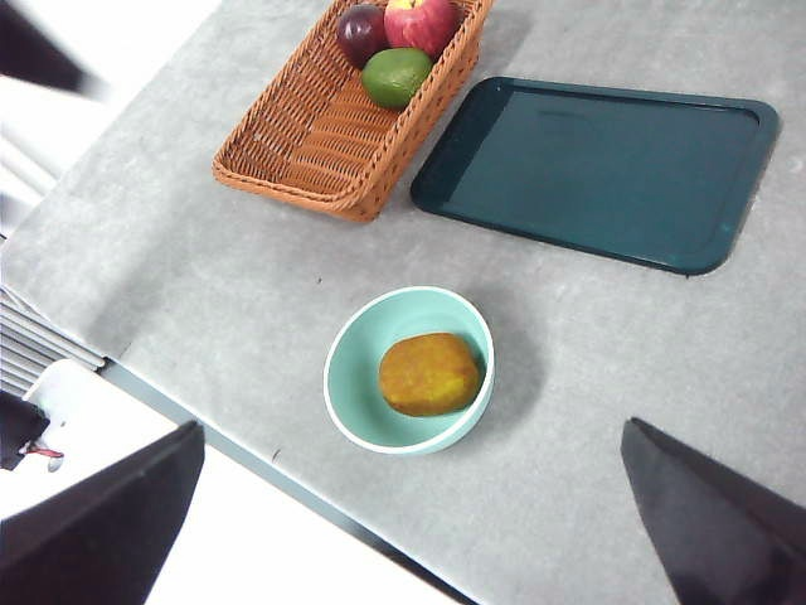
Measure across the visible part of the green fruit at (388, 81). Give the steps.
True size ≈ 6.1 cm
Edges: (374, 103), (412, 48)
Size in the image = √((412 − 374)² + (103 − 48)²) = 67 px
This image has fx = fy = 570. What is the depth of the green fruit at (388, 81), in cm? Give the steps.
Distance from the camera = focal length × true size / size in the image = 570 × 6.1 / 67 = 51.9 cm
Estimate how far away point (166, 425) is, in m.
0.49
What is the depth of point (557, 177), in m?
0.47
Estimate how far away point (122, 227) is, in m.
0.66
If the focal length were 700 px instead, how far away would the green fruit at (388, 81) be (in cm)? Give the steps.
Distance from the camera = focal length × true size / size in the image = 700 × 6.1 / 67 = 63.7 cm
